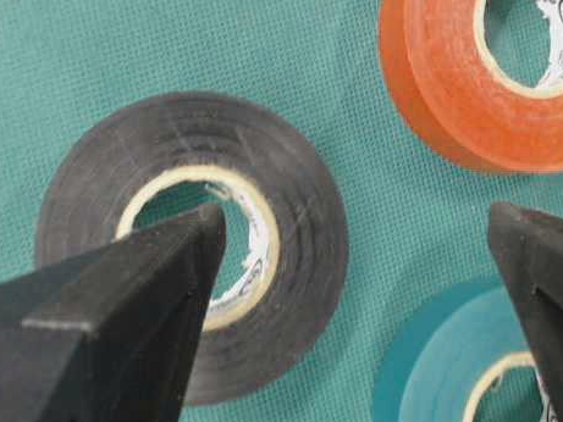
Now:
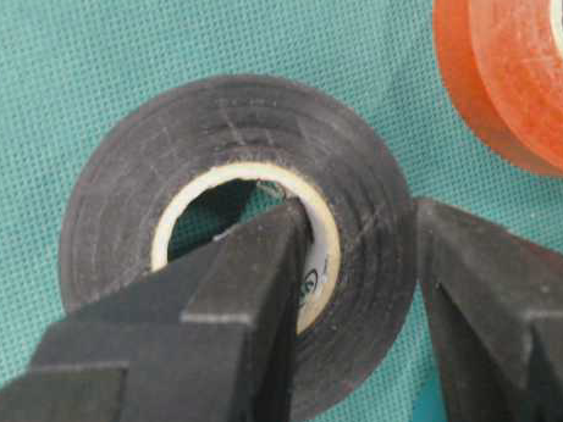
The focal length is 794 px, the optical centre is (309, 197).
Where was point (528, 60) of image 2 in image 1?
[456, 69]
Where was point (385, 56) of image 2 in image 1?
[338, 72]
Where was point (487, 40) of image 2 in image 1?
[421, 53]
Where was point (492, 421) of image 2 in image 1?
on the gripper
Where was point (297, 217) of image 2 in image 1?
moved
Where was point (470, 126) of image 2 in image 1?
[414, 130]
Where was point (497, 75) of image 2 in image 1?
[431, 82]
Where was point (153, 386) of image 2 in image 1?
on the gripper
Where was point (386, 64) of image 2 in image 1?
[339, 78]
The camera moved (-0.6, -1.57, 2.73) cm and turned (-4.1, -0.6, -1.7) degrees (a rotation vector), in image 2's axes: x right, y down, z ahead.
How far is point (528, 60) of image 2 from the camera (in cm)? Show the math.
Match in image 1: (456, 69)
Lens distortion: small
With the camera's turn undone = (456, 69) rotated by (4.1, 0.6, 1.7) degrees = (471, 14)
Parallax in x = 471 - 528 = -57 px
Pixels from centre = 471 - 309 = 162 px
Depth = (focal length * move right - pixels from centre * move ahead) / parallax = (794 * (-0.6) - 162 * 2.73) / (-57) = (-476.4 - 442.26) / (-57) = -918.66 / (-57) = 16.1 cm
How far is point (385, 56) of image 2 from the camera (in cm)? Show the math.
Match in image 1: (338, 72)
Lens distortion: small
With the camera's turn undone = (338, 72) rotated by (4.1, 0.6, 1.7) degrees = (351, 14)
Parallax in y = 14 - 56 = -42 px
Pixels from centre = 14 - 197 = -183 px
Depth = (focal length * move down - pixels from centre * move ahead) / parallax = (794 * (-1.57) - (-183) * 2.73) / (-42) = (-1246.58 - (-499.59)) / (-42) = -746.99 / (-42) = 17.8 cm
